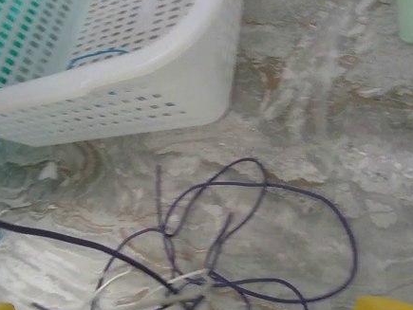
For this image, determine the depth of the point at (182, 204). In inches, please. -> Roughly 9.5 in.
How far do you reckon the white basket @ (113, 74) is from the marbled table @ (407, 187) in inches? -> ~6.0 in
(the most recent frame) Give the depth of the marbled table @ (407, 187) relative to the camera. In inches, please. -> About 7.5 in from the camera.
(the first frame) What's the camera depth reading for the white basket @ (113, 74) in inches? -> 6.3 in from the camera.
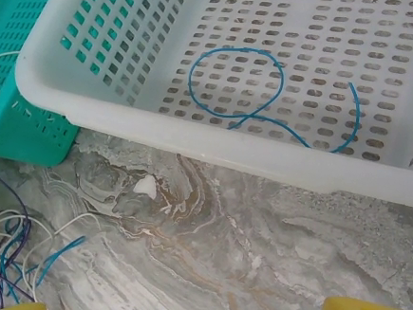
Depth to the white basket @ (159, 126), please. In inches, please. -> Approximately 7.0 in.
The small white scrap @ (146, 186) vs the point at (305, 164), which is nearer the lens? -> Going with the point at (305, 164).
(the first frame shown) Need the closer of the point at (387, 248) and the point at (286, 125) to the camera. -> The point at (387, 248) is nearer the lens.
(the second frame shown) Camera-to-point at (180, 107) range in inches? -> About 11.9 in from the camera.
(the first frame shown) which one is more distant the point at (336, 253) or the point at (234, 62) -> The point at (234, 62) lies farther out.
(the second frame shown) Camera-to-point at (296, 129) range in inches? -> Close to 10.5 in.
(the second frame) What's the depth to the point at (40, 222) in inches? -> That's 12.1 in.
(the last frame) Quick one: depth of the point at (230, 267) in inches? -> Roughly 9.7 in.
